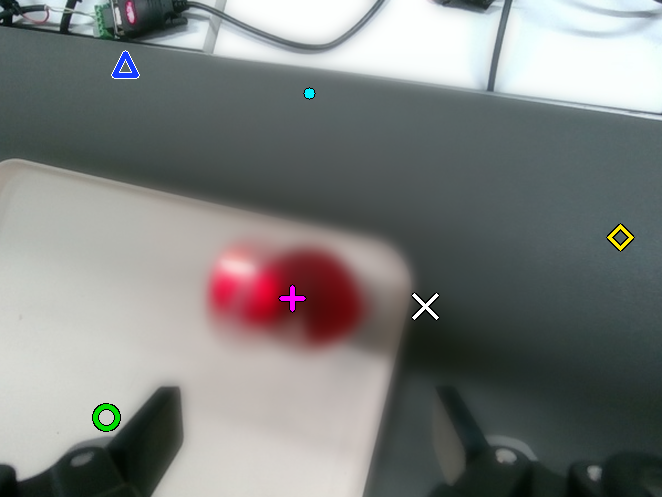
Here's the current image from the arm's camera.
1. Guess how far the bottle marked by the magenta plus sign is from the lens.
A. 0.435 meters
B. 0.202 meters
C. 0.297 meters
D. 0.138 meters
B.
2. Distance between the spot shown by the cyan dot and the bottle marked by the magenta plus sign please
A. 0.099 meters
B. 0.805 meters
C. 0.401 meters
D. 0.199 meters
D.
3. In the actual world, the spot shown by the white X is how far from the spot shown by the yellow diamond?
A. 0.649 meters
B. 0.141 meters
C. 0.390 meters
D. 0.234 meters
B.
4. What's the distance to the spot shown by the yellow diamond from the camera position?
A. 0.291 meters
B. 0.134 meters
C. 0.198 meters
A.
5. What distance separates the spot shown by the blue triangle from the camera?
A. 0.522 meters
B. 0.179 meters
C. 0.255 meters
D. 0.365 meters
D.
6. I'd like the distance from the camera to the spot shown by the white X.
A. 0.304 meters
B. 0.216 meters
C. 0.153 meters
A.
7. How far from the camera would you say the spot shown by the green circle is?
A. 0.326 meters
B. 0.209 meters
A.
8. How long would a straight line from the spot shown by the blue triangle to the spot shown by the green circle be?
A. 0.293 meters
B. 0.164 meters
A.
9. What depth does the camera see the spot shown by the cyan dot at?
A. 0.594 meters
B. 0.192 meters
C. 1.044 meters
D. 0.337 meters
D.
